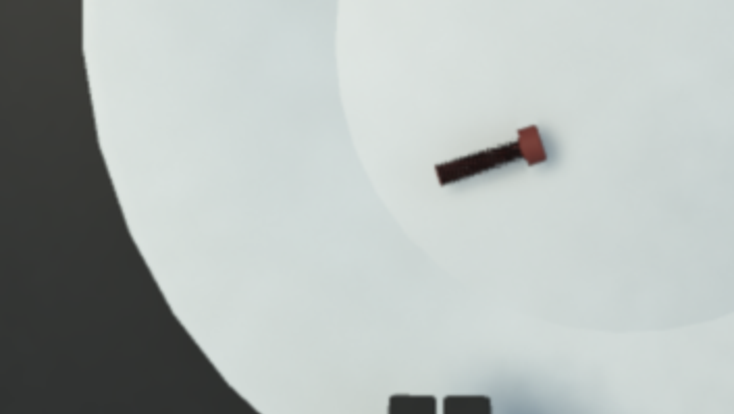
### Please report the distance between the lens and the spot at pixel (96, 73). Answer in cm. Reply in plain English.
In camera coordinates, the spot at pixel (96, 73) has a depth of 16.7 centimeters.

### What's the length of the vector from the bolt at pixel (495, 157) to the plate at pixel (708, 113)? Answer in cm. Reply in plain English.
The vector from the bolt at pixel (495, 157) to the plate at pixel (708, 113) has a length of 4.4 centimeters.

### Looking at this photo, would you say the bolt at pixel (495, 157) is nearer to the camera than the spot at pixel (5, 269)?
yes

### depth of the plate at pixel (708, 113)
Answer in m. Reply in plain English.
The z-distance from the camera to the plate at pixel (708, 113) is 0.167 meters.

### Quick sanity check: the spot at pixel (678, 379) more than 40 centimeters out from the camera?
no

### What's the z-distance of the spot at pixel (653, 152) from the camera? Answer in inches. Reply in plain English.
The spot at pixel (653, 152) has a depth from the camera of 6.7 inches.

